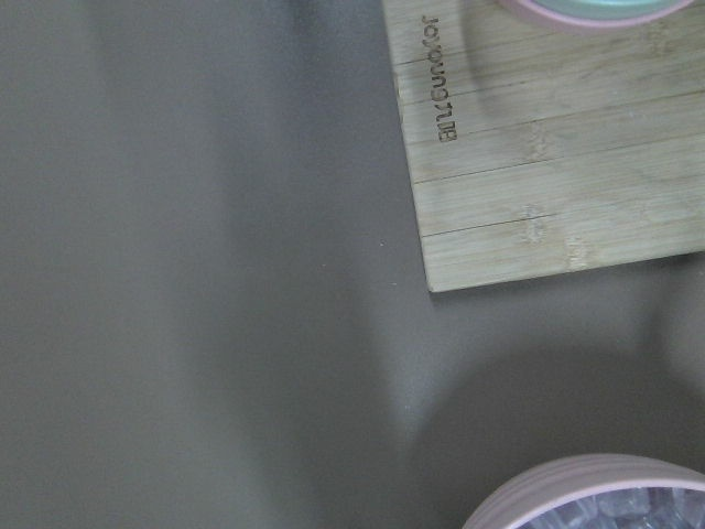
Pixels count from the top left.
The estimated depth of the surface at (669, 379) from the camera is 0.305 meters.
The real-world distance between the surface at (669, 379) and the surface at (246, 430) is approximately 0.264 meters.
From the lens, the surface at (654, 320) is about 0.303 meters away.
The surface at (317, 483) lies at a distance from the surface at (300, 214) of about 0.174 meters.
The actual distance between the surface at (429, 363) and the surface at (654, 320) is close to 0.136 meters.
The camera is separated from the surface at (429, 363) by 0.318 meters.
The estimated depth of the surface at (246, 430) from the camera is 0.332 meters.
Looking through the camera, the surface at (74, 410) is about 0.342 meters away.
